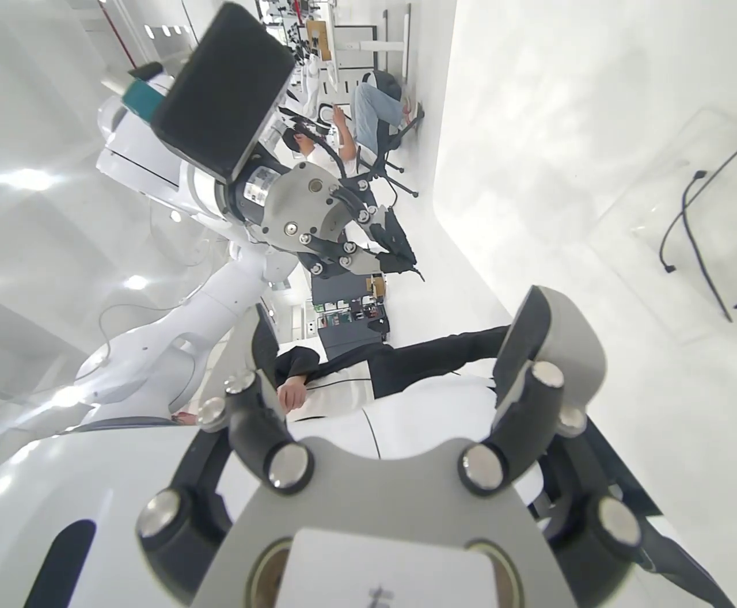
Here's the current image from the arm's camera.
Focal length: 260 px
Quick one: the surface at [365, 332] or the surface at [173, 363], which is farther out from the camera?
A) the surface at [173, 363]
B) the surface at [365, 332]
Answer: B) the surface at [365, 332]
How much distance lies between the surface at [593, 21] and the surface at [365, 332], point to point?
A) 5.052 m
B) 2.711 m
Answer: A) 5.052 m
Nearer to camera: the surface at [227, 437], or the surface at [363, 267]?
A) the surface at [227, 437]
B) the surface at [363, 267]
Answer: A) the surface at [227, 437]
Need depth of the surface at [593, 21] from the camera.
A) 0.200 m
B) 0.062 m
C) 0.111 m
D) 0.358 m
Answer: A) 0.200 m
